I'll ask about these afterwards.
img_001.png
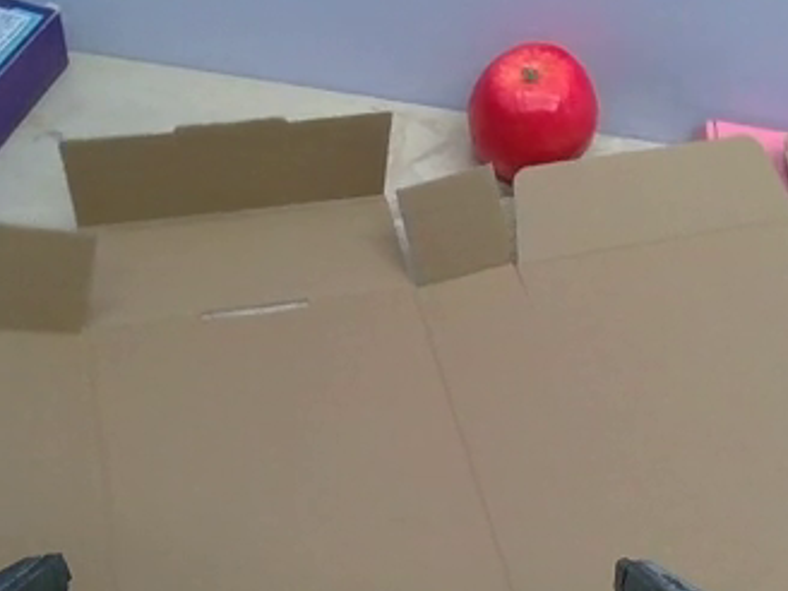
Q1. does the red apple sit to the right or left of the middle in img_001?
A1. right

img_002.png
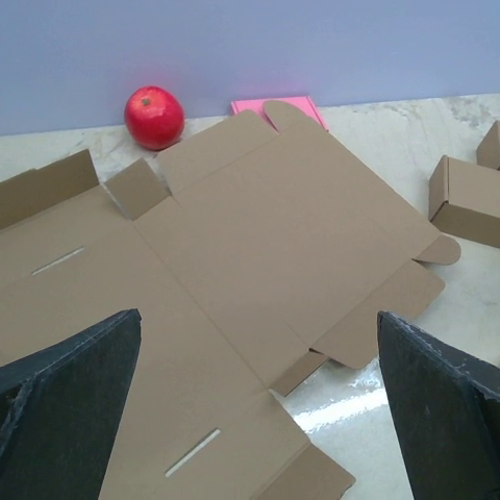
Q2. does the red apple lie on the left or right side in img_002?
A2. left

